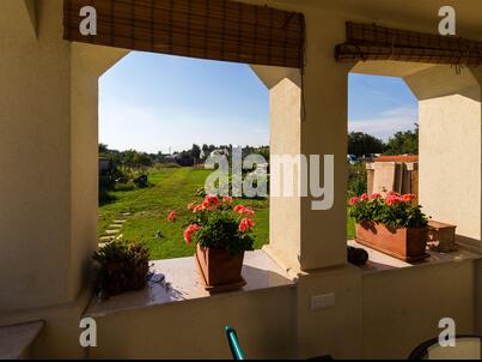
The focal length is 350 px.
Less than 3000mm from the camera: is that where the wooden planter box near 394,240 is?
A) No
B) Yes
B
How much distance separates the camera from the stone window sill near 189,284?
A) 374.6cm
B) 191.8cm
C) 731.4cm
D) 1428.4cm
B
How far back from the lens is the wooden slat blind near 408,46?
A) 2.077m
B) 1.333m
A
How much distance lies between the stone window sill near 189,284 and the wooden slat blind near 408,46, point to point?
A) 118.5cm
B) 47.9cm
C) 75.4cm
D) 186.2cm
D
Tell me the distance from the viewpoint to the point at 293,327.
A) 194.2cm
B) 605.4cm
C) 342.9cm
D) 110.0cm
A
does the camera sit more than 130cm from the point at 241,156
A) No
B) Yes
B
